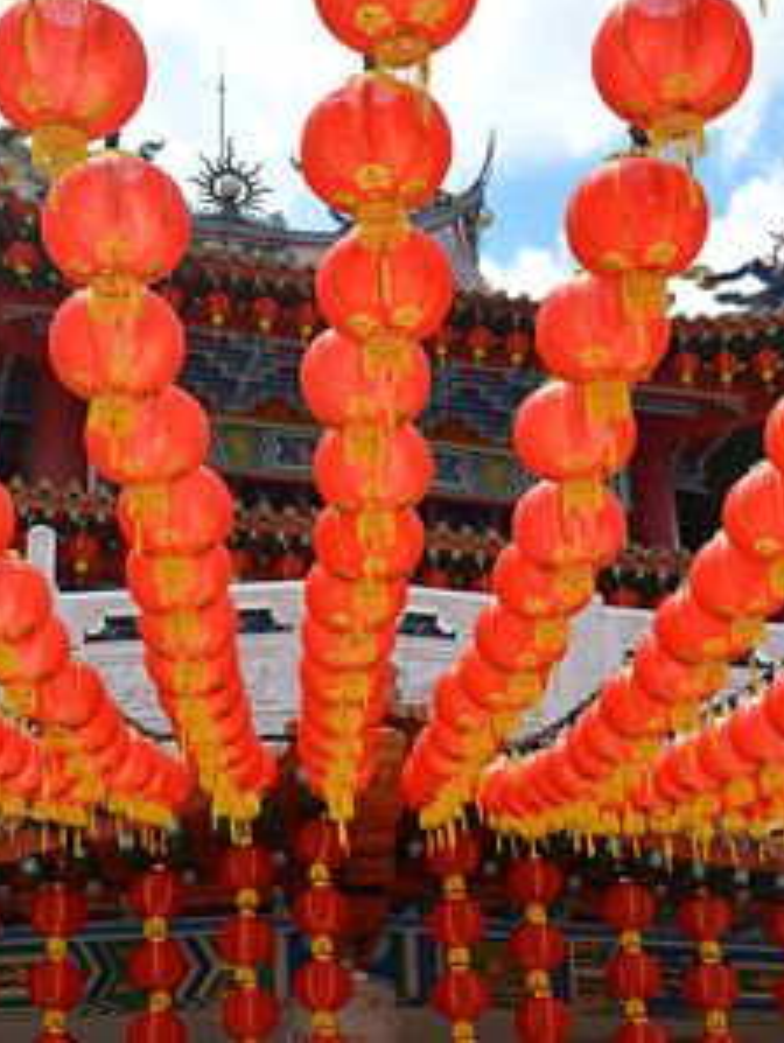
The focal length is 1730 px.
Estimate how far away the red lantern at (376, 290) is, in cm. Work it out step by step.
Edges: (314, 285), (455, 286)
Real size ≈ 38.0 cm
Size in the image = √((455 − 314)² + (286 − 285)²) = 141 px
Distance = focal length × real size ÷ size in the image = 1730 × 38.0 ÷ 141 = 466.2 cm
